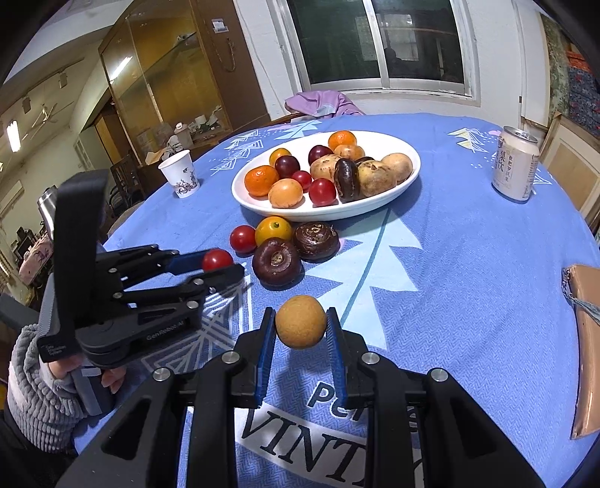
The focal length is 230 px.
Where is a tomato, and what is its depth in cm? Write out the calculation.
Position in the image: (242, 241)
Edge pixels: (241, 225), (243, 253)
Apparent size = √((243 - 241)² + (253 - 225)²) = 28 px
Actual size ≈ 2.9 cm
Depth = focal length × actual size / apparent size = 230 × 2.9 / 28 = 23.8 cm
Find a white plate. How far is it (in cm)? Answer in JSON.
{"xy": [378, 144], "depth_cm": 32.5}
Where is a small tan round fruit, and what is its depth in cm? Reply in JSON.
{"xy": [300, 321], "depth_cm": 10.6}
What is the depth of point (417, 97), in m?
0.980
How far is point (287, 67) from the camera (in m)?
1.109
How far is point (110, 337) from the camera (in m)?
0.086
